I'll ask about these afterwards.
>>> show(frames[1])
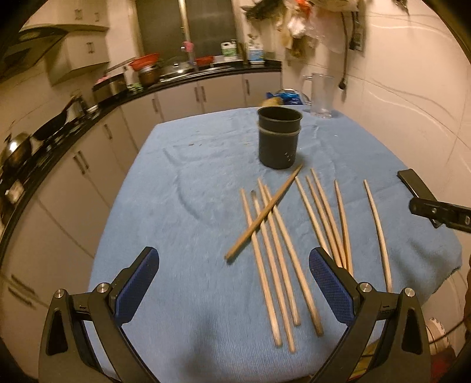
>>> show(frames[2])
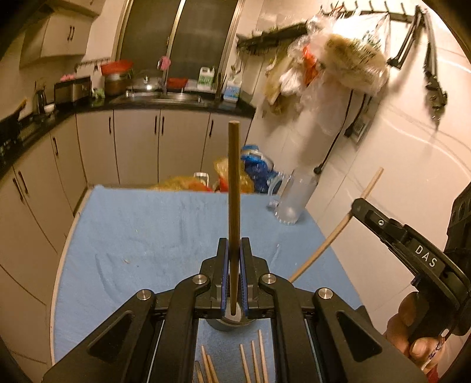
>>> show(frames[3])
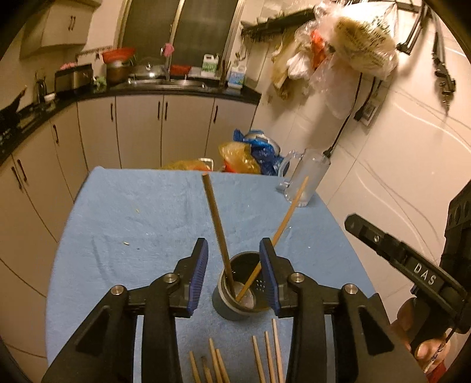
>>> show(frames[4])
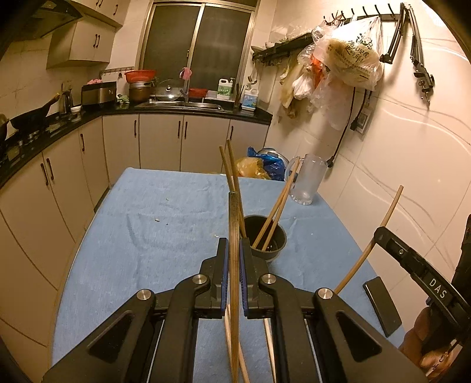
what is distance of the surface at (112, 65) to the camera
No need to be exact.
1.19 m
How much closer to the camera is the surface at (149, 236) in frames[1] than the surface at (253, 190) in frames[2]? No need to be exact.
0.68 m
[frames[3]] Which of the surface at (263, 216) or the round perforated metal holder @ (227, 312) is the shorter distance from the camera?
The round perforated metal holder @ (227, 312)
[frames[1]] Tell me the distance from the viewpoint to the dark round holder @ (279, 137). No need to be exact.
0.28 m
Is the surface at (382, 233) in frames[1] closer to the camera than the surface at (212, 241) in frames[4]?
Yes
